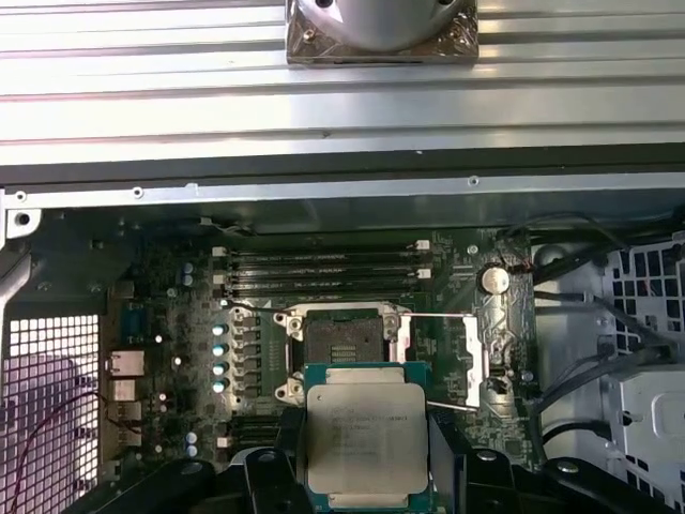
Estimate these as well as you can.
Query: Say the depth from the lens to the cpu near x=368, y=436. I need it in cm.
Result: I'd estimate 15.0 cm.
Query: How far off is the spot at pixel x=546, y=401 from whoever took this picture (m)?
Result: About 0.278 m from the camera.
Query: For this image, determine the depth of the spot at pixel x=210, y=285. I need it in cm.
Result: About 32.0 cm.
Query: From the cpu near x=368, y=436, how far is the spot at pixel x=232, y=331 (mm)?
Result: Somewhere around 191 mm.
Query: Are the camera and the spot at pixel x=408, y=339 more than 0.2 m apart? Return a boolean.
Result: true
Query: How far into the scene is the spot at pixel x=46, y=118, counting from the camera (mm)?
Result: It's roughly 358 mm from the lens.
